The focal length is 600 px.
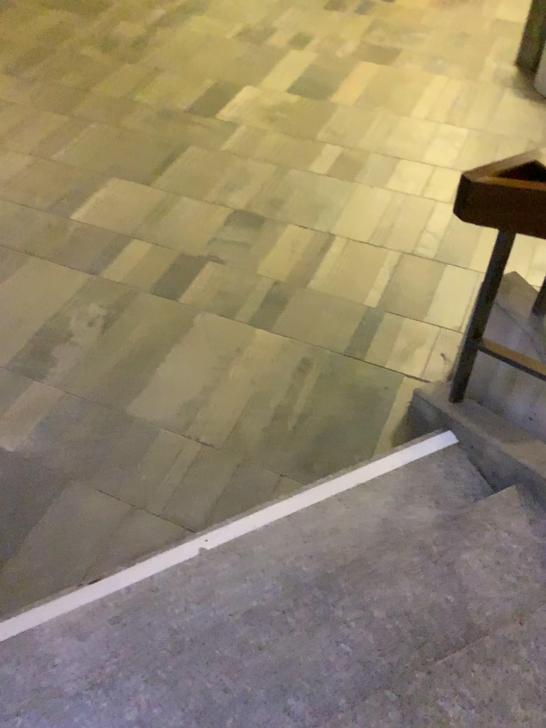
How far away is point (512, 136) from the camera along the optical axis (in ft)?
11.2

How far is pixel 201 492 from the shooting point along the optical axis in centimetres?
203

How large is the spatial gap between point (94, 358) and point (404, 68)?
2.97 metres

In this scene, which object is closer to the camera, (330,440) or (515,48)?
(330,440)

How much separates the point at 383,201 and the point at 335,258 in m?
0.51

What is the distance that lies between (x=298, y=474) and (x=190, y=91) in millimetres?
2848

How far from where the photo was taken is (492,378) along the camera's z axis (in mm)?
2041

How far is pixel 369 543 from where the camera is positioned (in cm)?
171

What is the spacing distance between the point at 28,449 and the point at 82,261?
102 cm

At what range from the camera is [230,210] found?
305 centimetres

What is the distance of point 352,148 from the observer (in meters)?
3.40

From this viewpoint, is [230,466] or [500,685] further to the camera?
[230,466]

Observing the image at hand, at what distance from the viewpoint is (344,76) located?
156 inches

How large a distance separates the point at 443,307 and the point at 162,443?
4.29 ft

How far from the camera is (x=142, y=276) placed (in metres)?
2.74

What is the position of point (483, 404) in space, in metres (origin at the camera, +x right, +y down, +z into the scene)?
(0.73, 0.16, 2.09)

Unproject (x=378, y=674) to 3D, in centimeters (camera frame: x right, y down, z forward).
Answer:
(24, 71, 135)

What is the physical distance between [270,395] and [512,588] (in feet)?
3.58

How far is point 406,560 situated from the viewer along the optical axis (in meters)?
1.56

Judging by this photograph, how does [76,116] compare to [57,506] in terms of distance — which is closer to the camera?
[57,506]

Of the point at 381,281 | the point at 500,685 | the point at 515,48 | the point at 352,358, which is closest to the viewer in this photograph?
the point at 500,685

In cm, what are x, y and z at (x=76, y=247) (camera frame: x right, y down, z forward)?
(-93, -52, 288)

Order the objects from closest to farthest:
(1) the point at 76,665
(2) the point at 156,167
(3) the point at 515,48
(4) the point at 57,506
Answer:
1. (1) the point at 76,665
2. (4) the point at 57,506
3. (2) the point at 156,167
4. (3) the point at 515,48
